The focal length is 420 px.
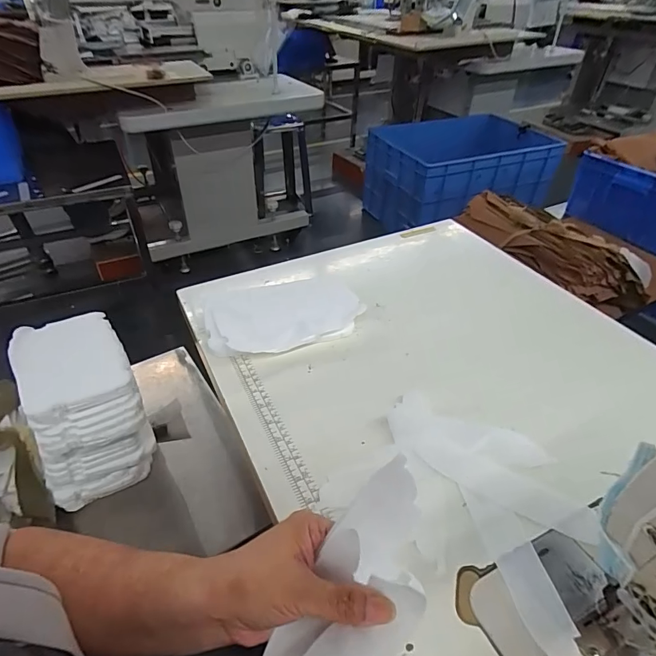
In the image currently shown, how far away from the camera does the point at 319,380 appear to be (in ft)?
1.670

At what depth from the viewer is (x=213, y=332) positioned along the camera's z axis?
1.781ft

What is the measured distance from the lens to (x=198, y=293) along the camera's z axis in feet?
2.082

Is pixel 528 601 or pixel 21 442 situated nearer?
pixel 528 601

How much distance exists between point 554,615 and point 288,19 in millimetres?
2774

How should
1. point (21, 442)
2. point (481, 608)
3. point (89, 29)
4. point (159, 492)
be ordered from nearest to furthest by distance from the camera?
point (481, 608) → point (21, 442) → point (159, 492) → point (89, 29)

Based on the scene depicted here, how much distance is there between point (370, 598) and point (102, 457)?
0.473 metres

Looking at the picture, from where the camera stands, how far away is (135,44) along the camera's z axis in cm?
144.9

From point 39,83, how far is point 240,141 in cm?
78.1

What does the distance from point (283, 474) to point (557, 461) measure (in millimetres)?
274

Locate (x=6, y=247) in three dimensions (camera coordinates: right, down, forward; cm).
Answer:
(-134.6, -33.2, 173.0)

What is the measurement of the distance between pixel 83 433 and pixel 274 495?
11.83 inches

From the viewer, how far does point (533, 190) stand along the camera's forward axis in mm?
2184

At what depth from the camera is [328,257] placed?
70.4cm

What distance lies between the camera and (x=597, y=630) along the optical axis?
0.320 metres

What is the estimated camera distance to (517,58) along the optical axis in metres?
2.222

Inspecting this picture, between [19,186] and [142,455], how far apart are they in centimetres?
100.0

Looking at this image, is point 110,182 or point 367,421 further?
point 110,182

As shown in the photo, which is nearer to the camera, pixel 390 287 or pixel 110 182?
pixel 390 287

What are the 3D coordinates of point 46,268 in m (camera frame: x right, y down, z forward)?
(-1.217, -0.255, 1.793)

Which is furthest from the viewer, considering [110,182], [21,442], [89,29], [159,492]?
[89,29]

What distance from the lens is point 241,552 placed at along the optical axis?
28.2 cm

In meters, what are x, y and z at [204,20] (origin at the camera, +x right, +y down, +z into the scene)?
(-0.449, -1.108, 1.556)
